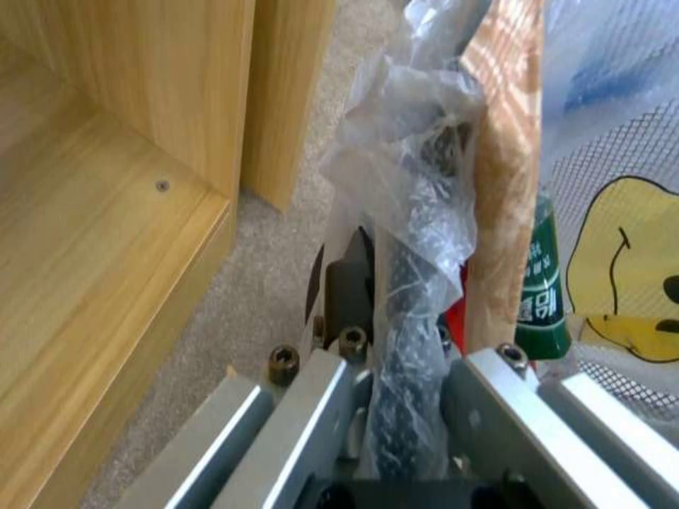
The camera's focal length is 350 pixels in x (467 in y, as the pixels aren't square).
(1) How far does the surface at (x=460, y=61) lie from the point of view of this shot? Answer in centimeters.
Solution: ~9.9 cm
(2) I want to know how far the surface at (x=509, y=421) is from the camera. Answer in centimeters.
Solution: ~7.4 cm
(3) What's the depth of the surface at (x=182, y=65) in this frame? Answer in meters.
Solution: ~0.342 m
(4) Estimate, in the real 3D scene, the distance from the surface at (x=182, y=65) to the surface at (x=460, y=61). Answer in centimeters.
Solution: ~32.5 cm
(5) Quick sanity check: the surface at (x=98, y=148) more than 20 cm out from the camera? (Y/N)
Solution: Y
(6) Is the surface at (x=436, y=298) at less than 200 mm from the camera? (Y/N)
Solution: Y
